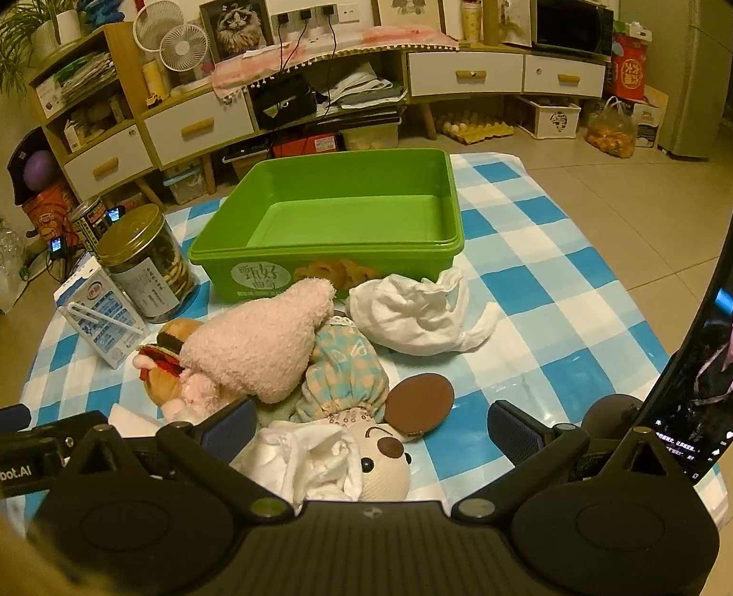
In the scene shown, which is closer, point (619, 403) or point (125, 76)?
point (619, 403)

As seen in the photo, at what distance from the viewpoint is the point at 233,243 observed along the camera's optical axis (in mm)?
383

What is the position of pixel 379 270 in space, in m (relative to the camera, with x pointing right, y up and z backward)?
(0.010, 0.022, -0.286)

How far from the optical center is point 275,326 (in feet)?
0.701

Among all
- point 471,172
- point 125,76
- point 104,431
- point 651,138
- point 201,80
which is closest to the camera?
point 104,431

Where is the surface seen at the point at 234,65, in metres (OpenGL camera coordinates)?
(-0.441, 0.784, -0.943)

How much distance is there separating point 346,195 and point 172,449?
0.417 meters

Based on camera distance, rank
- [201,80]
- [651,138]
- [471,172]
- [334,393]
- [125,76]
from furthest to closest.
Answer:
[651,138] > [201,80] > [125,76] > [471,172] > [334,393]

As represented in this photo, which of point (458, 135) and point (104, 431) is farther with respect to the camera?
point (458, 135)

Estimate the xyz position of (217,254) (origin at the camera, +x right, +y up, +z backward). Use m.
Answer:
(-0.135, 0.040, -0.300)

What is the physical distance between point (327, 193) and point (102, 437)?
423 millimetres

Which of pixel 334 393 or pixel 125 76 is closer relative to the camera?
pixel 334 393

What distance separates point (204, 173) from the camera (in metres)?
1.151

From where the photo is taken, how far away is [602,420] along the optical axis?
0.213 m

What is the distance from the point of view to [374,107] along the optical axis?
1.083 m

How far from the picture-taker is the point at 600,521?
0.042 meters

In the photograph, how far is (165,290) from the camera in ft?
1.069

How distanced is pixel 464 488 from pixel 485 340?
12.3 cm

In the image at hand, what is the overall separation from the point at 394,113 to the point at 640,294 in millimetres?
968

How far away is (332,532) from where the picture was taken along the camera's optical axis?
0.047 meters

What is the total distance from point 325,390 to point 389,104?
1135 millimetres

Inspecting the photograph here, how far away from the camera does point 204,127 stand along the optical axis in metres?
1.002

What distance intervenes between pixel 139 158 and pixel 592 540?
4.534ft
